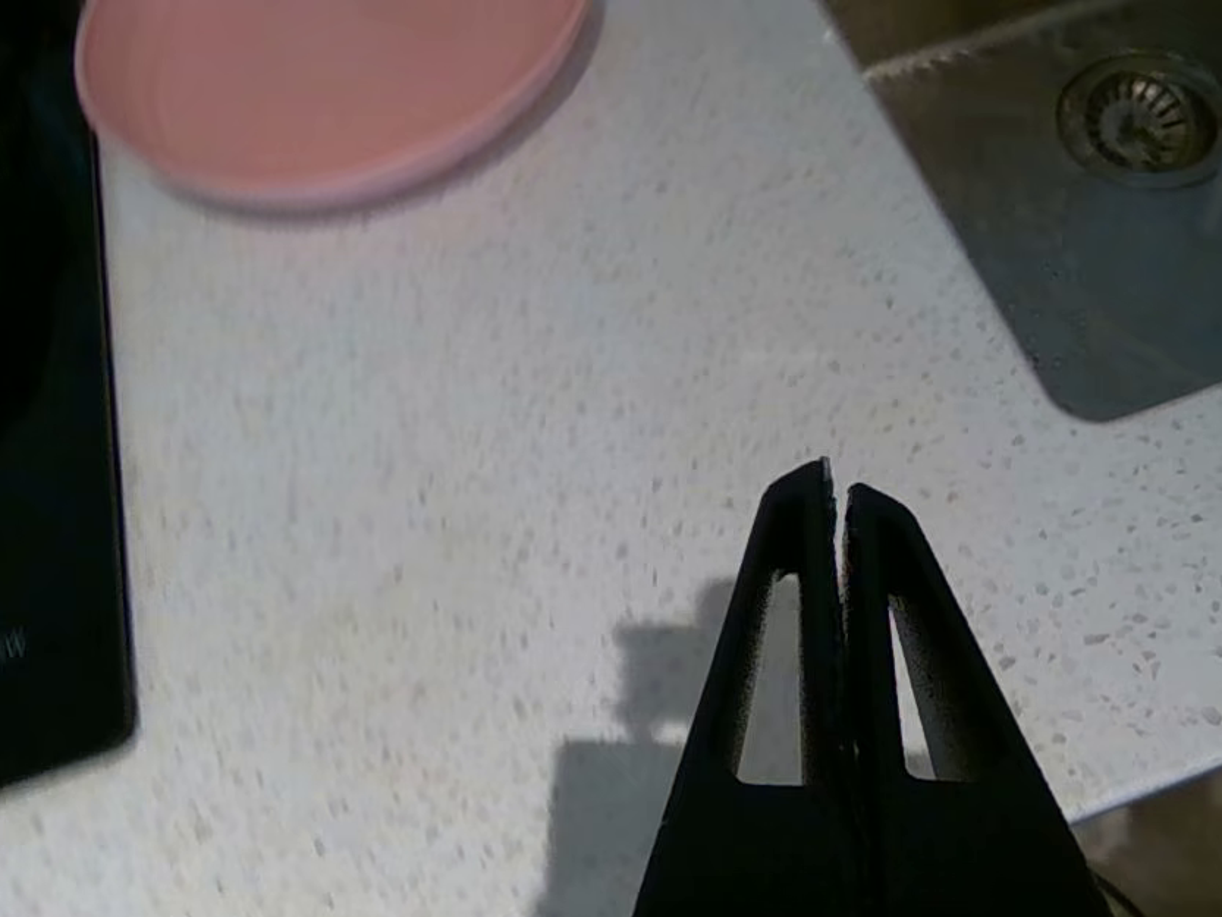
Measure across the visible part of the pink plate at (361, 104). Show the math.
Physical span ≈ 15.8 cm
Opposite edges: (82, 104), (530, 104)
Apparent span = 530 - 82 = 448 px
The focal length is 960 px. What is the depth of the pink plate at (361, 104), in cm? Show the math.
Depth = focal length · physical span / apparent span = 960 · 15.8 / 448 = 33.9 cm
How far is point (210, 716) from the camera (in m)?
0.278
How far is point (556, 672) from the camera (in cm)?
27.6
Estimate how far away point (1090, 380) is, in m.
0.543
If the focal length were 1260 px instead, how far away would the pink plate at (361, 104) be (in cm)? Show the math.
Depth = focal length · physical span / apparent span = 1260 · 15.8 / 448 = 44.4 cm
